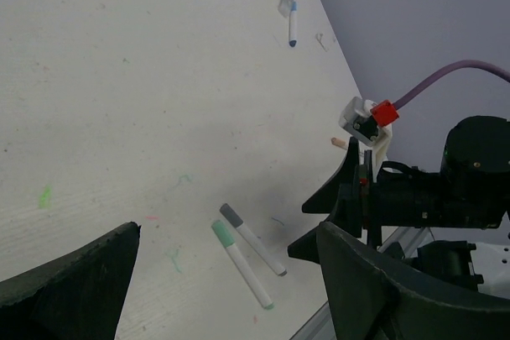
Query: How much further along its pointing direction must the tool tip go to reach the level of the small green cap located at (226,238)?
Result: 4.4 in
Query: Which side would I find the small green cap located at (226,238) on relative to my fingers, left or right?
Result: left
